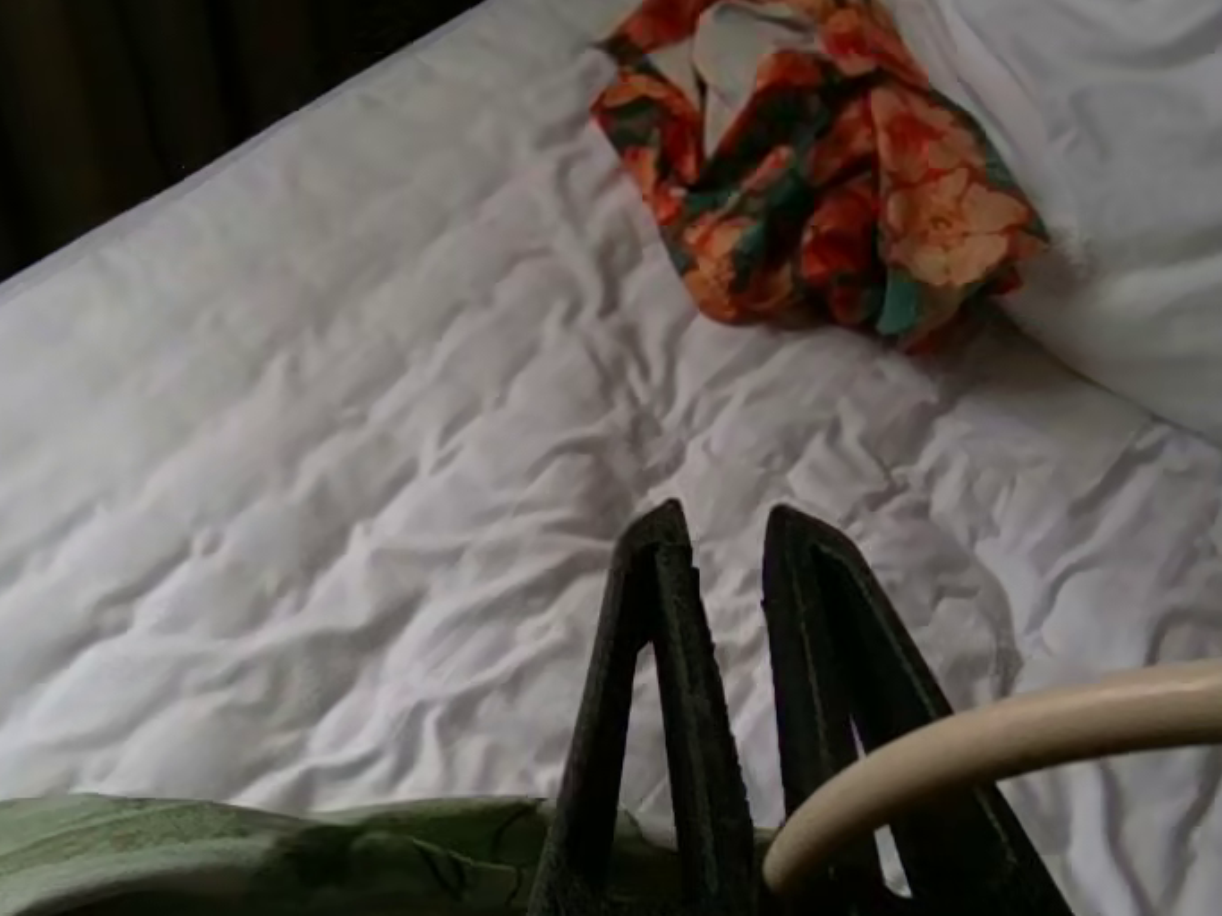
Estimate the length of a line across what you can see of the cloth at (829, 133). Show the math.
True size ≈ 21.6 cm
Edges: (666, 241), (920, 74)
Size in pixels = √((920 − 666)² + (241 − 74)²) = 304 px
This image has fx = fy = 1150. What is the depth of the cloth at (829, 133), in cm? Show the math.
Depth = focal length × true size / size in pixels = 1150 × 21.6 / 304 = 81.7 cm
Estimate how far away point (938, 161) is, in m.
0.777
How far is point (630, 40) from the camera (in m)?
0.966
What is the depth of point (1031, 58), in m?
0.785
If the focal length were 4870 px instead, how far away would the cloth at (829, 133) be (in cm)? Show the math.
Depth = focal length × true size / size in pixels = 4870 × 21.6 / 304 = 346.0 cm
